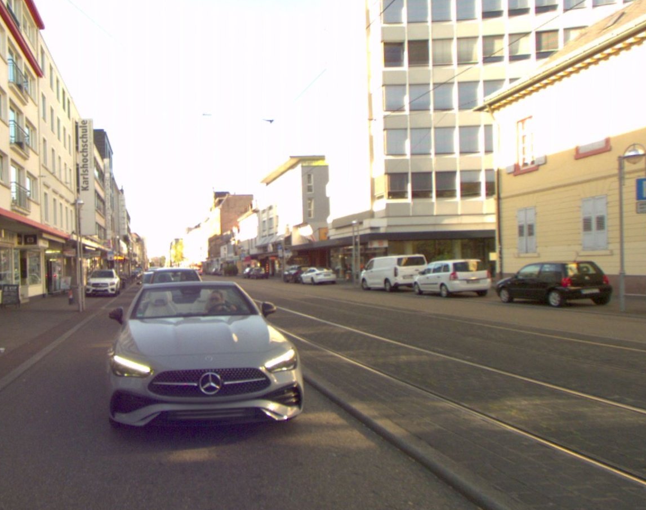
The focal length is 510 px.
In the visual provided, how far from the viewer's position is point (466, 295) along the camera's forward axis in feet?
86.2

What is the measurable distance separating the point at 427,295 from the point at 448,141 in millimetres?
18074

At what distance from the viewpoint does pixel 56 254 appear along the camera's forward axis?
34679 millimetres

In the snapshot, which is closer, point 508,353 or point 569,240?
point 508,353

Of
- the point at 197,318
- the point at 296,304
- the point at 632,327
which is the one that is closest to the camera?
the point at 197,318

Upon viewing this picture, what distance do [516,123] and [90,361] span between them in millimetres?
23596

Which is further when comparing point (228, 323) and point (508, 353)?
point (508, 353)

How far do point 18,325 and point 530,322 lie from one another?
14342 millimetres

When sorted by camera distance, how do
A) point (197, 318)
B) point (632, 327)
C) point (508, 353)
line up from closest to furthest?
point (197, 318) → point (508, 353) → point (632, 327)

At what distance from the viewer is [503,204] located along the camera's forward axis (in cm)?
2809

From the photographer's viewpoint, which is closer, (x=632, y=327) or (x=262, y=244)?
(x=632, y=327)

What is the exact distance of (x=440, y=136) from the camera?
41696 mm

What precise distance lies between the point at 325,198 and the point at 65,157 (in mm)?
32150

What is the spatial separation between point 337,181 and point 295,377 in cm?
4519

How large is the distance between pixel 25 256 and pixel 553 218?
24.0m

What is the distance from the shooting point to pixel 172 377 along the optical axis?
412 centimetres

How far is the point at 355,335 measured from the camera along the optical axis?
11915 millimetres

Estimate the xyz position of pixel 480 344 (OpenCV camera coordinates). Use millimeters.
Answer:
(2724, 1690, 10853)

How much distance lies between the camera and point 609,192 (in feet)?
74.6

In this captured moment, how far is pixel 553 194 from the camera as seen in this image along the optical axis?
82.8ft

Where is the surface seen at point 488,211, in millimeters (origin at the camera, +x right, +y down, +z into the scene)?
(10907, -3060, 42250)

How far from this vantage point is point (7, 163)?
20.0 metres

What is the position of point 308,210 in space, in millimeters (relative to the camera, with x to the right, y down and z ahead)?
(-2246, -5003, 59700)
